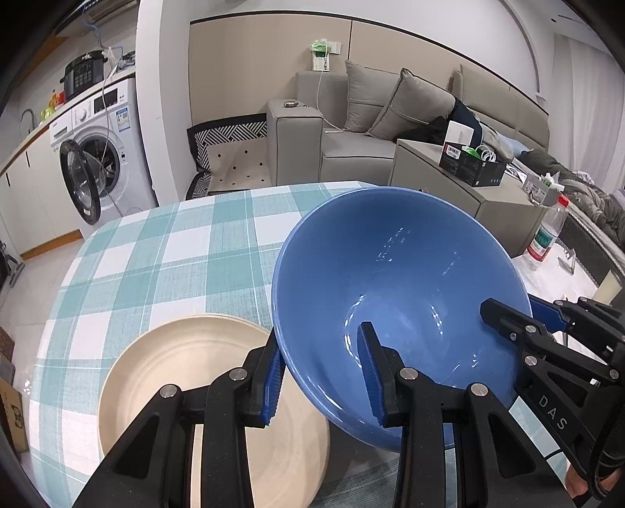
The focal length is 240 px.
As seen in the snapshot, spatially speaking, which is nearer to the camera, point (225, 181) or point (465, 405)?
point (465, 405)

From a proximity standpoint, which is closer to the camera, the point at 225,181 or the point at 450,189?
the point at 450,189

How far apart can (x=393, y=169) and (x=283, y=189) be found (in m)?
0.518

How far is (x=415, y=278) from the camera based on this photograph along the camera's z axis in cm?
19.6

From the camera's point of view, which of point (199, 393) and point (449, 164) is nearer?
point (199, 393)

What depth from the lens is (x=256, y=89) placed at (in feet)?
3.865

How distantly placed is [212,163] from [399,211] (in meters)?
1.685

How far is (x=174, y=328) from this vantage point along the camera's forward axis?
0.627 feet

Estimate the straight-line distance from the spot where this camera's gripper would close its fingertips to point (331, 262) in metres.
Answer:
0.056

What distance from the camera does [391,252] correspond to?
19.4 cm

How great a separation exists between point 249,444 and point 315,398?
0.400 feet

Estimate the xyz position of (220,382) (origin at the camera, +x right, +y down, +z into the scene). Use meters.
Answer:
(-0.036, 0.039, 0.072)

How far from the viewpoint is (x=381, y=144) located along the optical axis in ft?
3.602

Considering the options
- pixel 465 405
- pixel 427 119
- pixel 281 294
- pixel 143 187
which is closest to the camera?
pixel 465 405

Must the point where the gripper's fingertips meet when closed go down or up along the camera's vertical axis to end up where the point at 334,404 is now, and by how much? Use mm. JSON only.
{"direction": "down", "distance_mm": 19}

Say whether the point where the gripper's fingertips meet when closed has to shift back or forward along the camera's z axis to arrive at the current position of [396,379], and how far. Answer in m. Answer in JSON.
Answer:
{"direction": "back", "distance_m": 0.054}

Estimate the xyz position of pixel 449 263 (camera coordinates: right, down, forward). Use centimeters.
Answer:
(10.6, -0.6, 18.2)

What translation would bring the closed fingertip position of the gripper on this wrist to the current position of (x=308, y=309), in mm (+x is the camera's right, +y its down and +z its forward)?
(-8, -11, 13)

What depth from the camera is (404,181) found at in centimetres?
74.4

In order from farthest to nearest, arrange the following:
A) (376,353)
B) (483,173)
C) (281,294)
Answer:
(483,173), (281,294), (376,353)

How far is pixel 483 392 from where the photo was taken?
0.062 m

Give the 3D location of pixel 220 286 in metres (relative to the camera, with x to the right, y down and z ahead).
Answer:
(-0.126, 0.019, 0.277)

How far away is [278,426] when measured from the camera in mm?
160

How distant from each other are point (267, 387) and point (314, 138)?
3.074 ft

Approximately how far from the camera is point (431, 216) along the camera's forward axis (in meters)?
0.176

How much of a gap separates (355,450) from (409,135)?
1370mm

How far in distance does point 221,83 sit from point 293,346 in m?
1.694
